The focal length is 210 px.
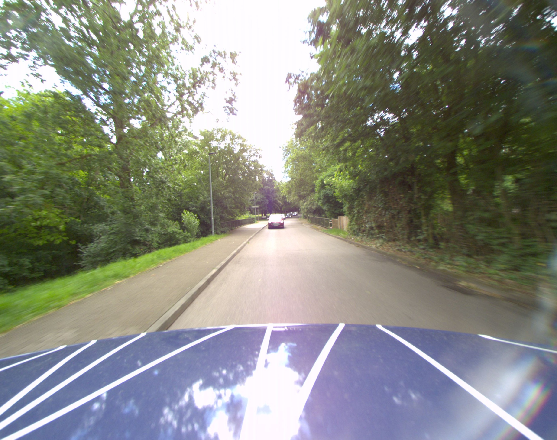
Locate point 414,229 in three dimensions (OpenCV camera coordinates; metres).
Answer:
(4.98, 0.36, 7.99)

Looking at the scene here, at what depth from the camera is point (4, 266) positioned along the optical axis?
11.9 meters

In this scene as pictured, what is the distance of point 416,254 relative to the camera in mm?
7237

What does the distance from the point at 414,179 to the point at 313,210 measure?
23698mm

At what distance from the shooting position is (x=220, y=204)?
1833 centimetres

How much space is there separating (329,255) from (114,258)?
10.9 m

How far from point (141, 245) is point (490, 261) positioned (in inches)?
561

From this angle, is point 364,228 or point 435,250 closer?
point 435,250

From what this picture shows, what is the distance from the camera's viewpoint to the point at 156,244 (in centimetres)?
1247

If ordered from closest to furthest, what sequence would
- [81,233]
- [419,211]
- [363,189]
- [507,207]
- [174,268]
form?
[507,207], [174,268], [419,211], [363,189], [81,233]

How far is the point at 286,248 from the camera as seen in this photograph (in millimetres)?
10759

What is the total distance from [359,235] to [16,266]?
71.2 feet

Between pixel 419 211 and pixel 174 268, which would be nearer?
pixel 174 268

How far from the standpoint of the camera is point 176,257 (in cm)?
789

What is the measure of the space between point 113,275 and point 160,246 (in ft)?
28.3

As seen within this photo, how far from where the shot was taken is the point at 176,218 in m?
16.5

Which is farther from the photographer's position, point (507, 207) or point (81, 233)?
point (81, 233)

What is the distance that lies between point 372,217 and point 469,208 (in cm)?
448

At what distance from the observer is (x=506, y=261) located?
4.47m

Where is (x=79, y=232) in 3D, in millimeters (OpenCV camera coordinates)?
(-18616, 1150, 18968)

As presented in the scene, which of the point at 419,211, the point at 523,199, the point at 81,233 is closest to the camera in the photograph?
the point at 523,199

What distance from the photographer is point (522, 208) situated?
4.49 metres

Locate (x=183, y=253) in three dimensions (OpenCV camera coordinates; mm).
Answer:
(-3949, 1364, 8560)
